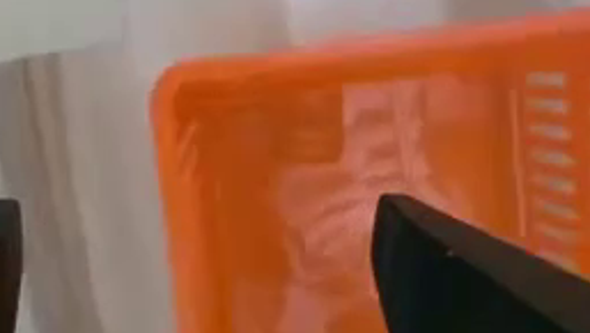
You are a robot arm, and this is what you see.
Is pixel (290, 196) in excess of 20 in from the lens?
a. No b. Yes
a
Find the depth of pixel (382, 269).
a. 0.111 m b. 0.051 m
a
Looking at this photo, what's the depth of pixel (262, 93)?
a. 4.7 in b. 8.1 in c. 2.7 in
b
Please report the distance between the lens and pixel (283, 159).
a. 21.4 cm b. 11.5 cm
a
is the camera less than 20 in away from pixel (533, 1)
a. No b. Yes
b
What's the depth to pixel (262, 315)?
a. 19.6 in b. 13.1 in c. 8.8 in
c
